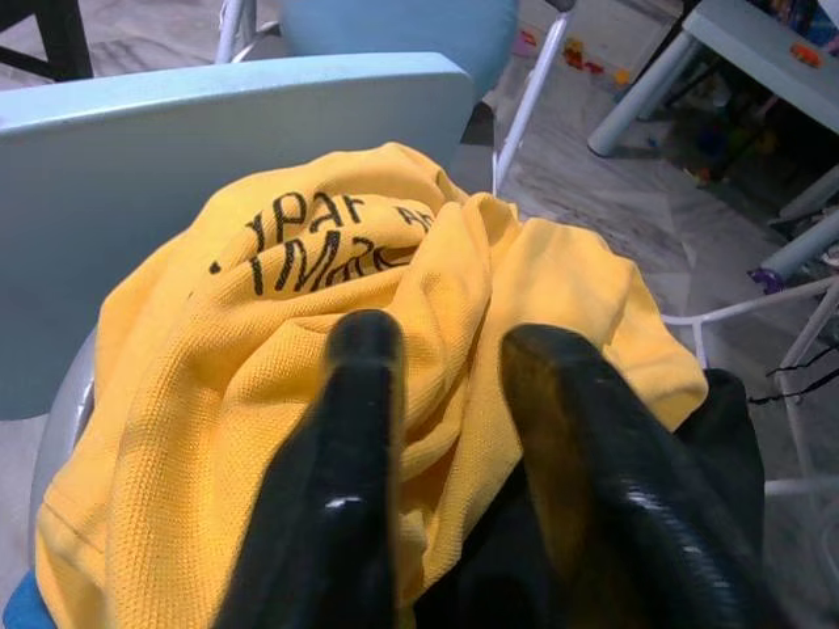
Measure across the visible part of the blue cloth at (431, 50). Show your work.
Physical size ≈ 29.0 cm
Endpoints: (290, 50), (510, 50)
Apparent size = 510 - 290 = 220 px
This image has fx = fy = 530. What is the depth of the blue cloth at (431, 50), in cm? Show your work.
Depth = focal length * physical size / apparent size = 530 * 29.0 / 220 = 69.9 cm
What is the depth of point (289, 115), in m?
0.297
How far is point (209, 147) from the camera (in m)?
0.276
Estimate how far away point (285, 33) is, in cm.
67.1
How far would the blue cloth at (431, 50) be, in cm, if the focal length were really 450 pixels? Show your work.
Depth = focal length * physical size / apparent size = 450 * 29.0 / 220 = 59.3 cm
